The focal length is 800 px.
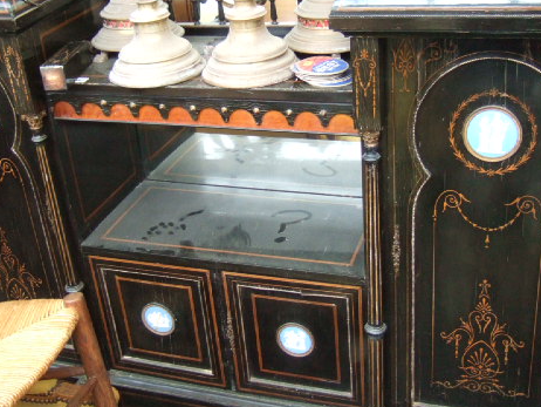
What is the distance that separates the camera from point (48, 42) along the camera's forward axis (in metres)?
1.78

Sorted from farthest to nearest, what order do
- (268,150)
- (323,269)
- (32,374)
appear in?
1. (268,150)
2. (323,269)
3. (32,374)

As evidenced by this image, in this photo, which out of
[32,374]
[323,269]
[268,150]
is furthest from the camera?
[268,150]

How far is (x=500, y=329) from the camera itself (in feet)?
5.42

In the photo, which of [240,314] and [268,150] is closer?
[240,314]

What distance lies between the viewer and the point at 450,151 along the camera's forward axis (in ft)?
4.94

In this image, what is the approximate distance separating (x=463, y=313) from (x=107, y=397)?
0.75 metres

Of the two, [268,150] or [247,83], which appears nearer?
[247,83]

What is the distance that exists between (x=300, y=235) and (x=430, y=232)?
15.2 inches

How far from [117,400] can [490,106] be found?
1.25m

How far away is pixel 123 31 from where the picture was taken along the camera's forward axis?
1.84m

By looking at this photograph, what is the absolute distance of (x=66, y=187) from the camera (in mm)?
1876

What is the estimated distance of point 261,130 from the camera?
1666mm

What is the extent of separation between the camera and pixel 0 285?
6.82 ft

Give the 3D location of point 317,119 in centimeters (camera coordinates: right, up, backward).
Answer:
(9, 17, -158)

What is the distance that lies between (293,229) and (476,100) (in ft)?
2.06

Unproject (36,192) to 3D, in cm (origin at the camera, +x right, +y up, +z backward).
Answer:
(-55, 2, -188)

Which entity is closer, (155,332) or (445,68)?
(445,68)

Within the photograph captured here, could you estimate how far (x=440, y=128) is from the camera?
1.49 m

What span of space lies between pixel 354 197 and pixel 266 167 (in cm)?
31

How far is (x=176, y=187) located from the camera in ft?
7.09

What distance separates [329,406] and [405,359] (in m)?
0.26

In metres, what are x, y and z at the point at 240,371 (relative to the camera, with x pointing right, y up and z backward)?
(-0.07, -0.41, -1.97)
